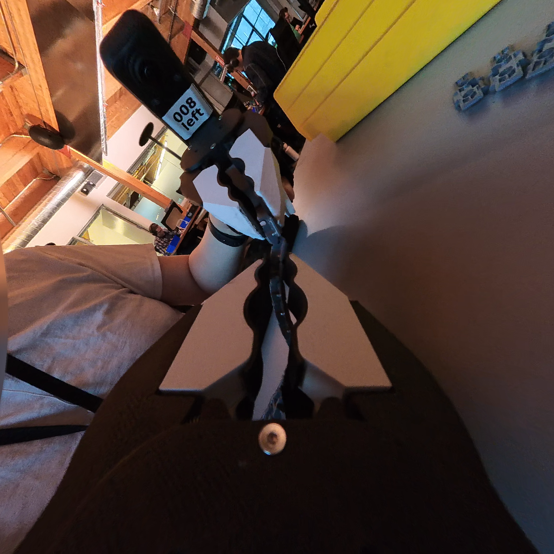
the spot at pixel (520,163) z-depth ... 11.5 cm
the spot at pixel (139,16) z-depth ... 15.0 cm
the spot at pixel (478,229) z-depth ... 11.6 cm
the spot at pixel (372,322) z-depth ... 8.5 cm
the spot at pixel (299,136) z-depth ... 286.9 cm
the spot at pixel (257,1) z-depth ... 484.2 cm
